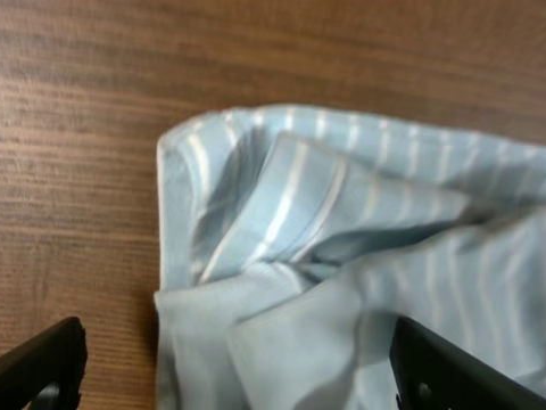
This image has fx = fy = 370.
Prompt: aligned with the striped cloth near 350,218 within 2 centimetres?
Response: no

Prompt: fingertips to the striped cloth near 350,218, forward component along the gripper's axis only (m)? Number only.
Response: 0.030

